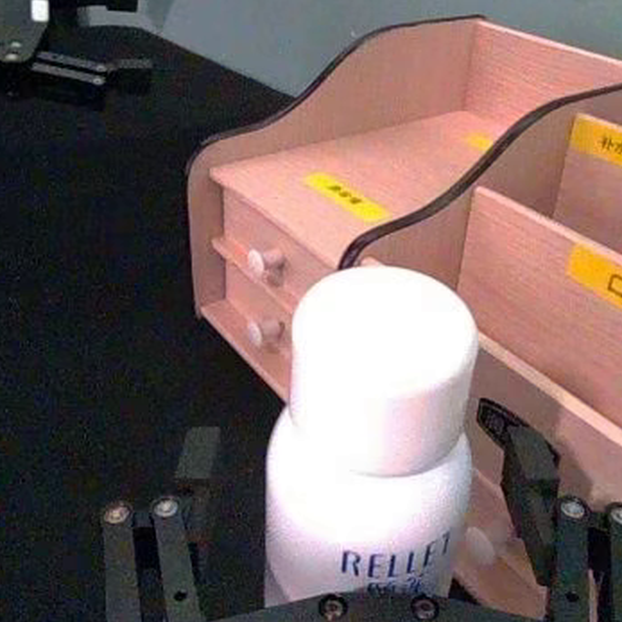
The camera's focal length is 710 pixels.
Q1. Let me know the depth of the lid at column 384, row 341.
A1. 128 millimeters.

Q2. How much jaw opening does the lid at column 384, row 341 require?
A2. 32 millimeters.

